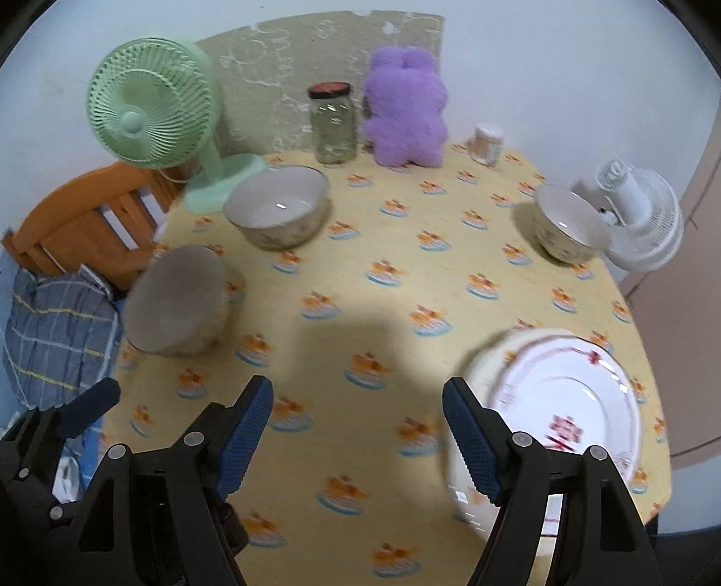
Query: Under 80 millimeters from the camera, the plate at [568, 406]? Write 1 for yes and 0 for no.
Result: 0
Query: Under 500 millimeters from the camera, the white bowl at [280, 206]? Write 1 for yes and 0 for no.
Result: 1
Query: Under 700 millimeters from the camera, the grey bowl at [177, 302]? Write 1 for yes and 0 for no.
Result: 1
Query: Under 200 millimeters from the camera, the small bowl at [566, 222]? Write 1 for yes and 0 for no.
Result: 0
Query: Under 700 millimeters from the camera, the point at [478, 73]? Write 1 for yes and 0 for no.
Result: 1
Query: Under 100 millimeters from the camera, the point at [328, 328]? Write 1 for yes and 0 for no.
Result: 0
